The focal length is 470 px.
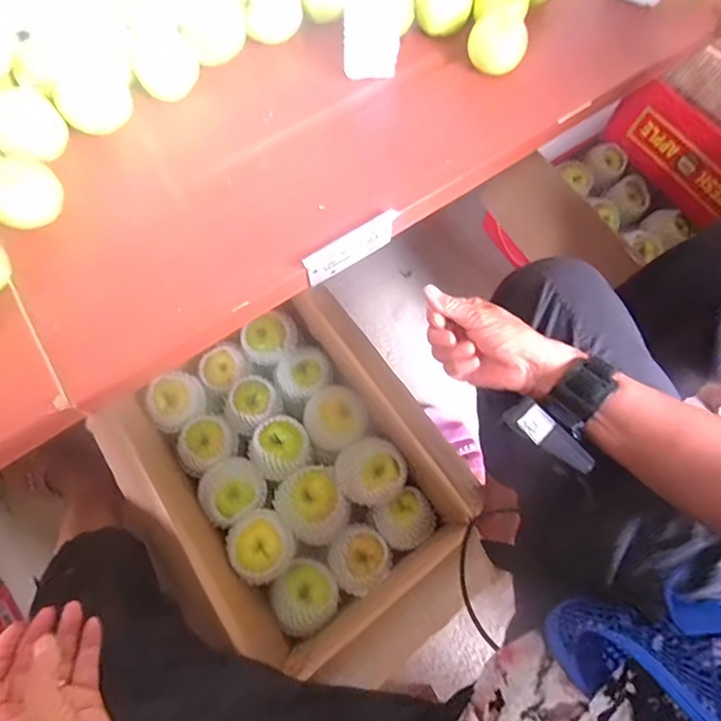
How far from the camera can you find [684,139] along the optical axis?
0.760 metres

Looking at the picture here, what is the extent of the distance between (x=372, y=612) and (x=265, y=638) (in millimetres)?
148

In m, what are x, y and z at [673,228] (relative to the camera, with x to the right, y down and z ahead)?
(0.525, -0.223, 0.791)

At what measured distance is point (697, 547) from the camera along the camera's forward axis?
0.391 m

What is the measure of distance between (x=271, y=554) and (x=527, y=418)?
357 mm

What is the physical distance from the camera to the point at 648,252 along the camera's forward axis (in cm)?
80.5

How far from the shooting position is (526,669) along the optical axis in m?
0.376

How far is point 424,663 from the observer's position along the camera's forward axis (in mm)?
708

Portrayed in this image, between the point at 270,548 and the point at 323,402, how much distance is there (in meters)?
0.184

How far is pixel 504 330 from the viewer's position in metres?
0.385

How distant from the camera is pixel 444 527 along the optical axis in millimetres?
677

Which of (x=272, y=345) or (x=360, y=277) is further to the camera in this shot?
(x=360, y=277)

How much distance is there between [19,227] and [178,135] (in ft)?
0.590

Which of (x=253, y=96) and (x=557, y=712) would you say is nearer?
(x=557, y=712)

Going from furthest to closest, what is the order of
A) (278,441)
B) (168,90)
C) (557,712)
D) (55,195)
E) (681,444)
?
(278,441) → (168,90) → (55,195) → (681,444) → (557,712)

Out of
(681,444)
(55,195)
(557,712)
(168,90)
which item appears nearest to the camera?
(557,712)

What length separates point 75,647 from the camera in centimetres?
37.9

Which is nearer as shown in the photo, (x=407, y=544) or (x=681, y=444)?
(x=681, y=444)

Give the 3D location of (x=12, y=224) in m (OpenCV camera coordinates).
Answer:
(-0.320, -0.125, 0.425)

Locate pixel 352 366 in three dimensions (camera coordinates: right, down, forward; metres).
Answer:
(-0.010, 0.006, 0.591)

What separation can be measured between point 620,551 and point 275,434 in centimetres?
39.8

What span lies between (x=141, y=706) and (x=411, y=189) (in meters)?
0.562

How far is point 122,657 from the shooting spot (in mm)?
438
